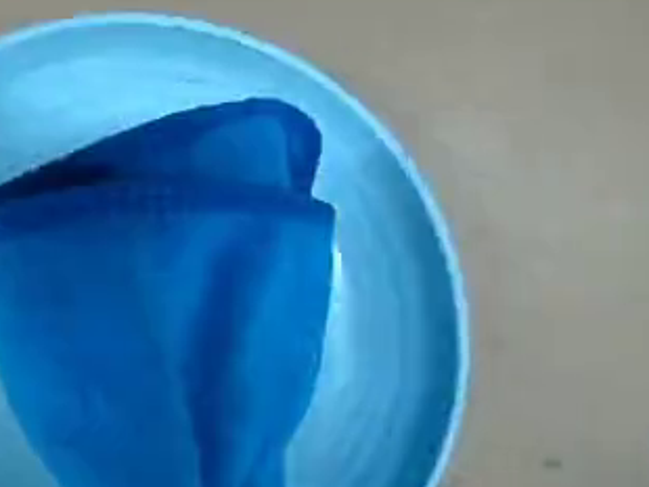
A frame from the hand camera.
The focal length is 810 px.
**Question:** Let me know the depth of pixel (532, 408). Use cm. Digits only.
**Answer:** 27.2

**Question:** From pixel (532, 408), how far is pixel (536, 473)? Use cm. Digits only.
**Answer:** 2.2

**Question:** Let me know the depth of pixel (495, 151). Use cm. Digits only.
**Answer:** 26.6

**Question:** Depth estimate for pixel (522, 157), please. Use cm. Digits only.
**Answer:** 26.7

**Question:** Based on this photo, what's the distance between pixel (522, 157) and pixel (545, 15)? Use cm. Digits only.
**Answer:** 4.4

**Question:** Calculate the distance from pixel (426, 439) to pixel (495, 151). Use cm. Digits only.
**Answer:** 9.4

